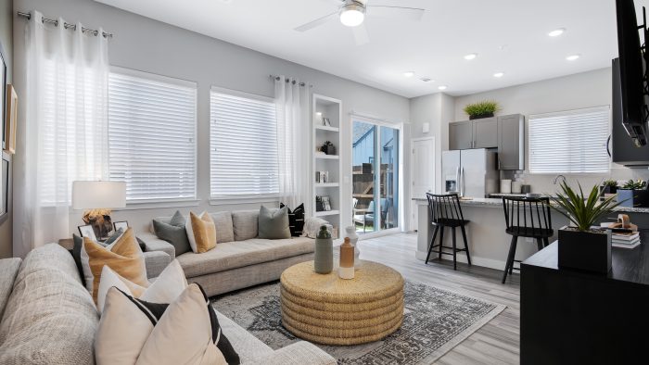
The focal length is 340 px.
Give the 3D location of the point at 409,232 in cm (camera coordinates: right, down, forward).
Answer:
(180, 105, 728)

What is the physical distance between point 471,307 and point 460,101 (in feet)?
17.6

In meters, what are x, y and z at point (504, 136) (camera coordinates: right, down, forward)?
(3.35, -0.85, 6.36)

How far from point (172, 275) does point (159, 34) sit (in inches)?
138

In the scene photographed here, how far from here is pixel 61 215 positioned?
318cm

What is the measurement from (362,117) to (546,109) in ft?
10.7

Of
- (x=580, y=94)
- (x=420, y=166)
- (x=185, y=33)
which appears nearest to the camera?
(x=185, y=33)

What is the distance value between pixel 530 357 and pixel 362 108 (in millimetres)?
5346

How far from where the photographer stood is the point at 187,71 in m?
4.13

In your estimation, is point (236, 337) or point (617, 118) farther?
point (617, 118)

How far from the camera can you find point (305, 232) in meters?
4.26

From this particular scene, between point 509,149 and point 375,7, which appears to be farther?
point 509,149

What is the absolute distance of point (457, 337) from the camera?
8.14ft

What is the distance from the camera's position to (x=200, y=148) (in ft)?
14.0

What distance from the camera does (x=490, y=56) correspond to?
4977 mm

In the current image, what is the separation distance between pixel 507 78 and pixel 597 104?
1.42m

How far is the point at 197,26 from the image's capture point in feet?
13.2

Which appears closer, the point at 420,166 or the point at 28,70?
the point at 28,70

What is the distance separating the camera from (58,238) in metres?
3.16

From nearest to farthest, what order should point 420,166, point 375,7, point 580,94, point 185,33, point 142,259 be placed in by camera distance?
1. point 142,259
2. point 375,7
3. point 185,33
4. point 580,94
5. point 420,166

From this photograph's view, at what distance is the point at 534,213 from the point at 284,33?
11.8 ft

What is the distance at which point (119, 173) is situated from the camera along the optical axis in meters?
3.64

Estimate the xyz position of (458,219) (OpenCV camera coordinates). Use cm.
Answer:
(169, 46, 431)
